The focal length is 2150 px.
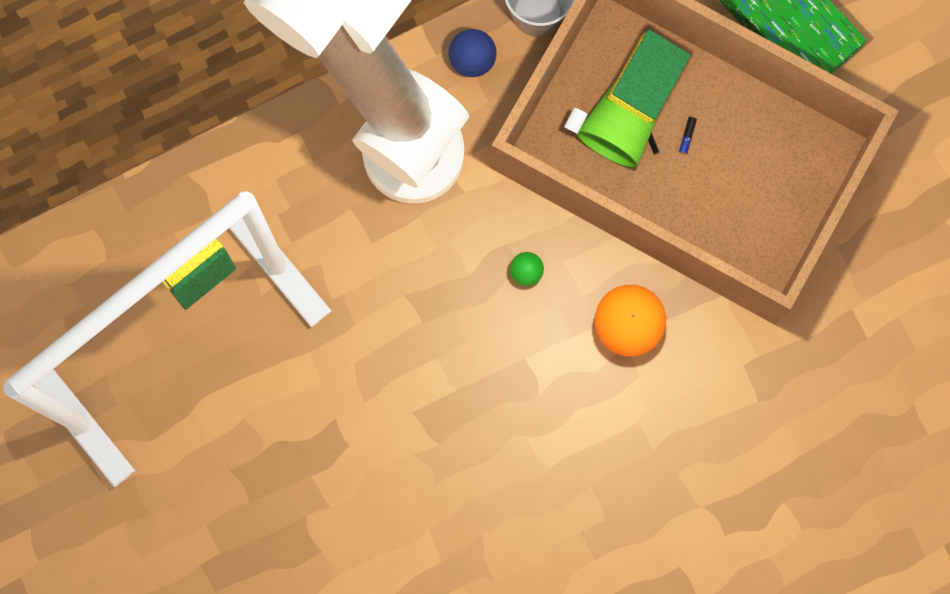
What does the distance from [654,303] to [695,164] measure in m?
0.19

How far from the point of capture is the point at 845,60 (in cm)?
253.5

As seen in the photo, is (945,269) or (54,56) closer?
(945,269)

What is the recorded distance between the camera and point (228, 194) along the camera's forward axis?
99.35 inches

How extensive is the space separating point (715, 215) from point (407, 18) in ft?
3.75

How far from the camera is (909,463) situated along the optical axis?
2.48 metres

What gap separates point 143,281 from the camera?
2110 mm

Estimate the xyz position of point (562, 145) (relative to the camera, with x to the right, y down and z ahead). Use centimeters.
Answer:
(10.3, -17.9, 253.1)

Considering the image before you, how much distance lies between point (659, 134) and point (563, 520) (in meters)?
0.47

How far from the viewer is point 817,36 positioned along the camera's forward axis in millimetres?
2519

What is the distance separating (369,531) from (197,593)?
0.683 feet

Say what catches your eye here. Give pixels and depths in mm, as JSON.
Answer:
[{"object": "sponge", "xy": [649, 76], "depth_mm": 2441}, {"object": "ball", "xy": [526, 269], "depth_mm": 2471}]

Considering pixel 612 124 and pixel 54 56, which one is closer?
pixel 612 124

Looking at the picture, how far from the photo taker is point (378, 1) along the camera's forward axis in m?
2.10

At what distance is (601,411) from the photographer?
248.5cm

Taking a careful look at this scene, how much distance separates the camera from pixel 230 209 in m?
2.12

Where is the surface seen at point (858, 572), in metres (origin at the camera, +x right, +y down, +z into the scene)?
(0.438, 0.315, 2.457)
